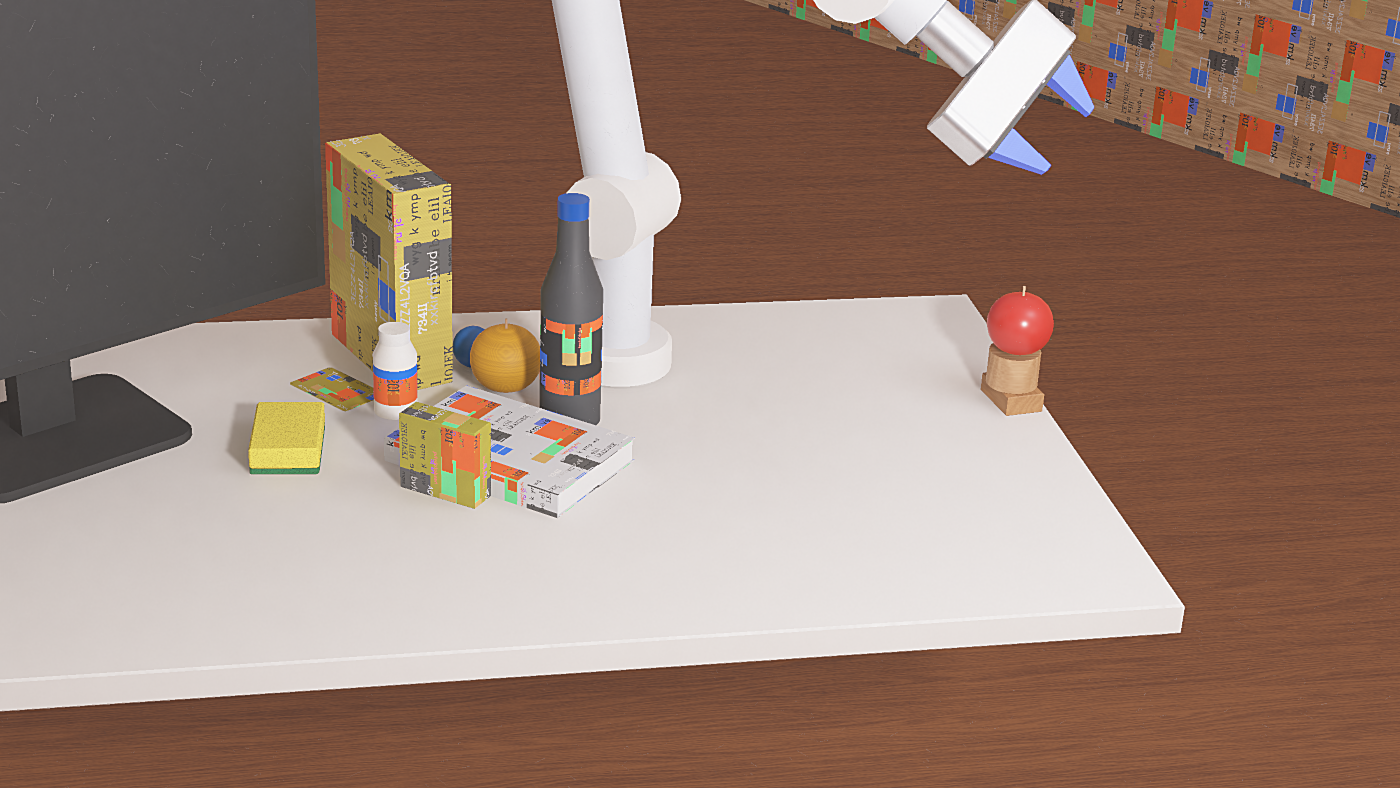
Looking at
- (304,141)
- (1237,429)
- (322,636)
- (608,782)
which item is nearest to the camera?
(322,636)

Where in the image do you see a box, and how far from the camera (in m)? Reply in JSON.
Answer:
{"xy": [389, 252], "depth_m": 2.163}

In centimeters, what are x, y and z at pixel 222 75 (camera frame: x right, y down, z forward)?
(-44.7, -29.8, 208.6)

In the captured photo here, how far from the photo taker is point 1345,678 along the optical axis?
3.114 m

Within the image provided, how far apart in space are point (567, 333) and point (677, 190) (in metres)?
0.213

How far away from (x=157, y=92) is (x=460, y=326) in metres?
0.455

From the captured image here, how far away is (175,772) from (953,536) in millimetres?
1241

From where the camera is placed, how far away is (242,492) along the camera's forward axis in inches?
80.05

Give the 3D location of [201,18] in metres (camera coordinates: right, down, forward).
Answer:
(-0.458, -0.345, 2.049)

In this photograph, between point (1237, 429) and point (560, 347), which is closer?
point (560, 347)

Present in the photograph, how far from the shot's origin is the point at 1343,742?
9.760 feet

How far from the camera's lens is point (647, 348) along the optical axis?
7.417ft

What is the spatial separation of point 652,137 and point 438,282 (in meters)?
2.799

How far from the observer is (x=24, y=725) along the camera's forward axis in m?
2.884

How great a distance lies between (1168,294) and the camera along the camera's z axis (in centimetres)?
429.0

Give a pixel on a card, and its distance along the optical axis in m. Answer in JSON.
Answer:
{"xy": [336, 388], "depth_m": 2.227}

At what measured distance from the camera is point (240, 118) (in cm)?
211.7

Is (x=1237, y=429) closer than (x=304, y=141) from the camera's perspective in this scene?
No

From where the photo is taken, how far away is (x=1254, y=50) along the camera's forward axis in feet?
15.883
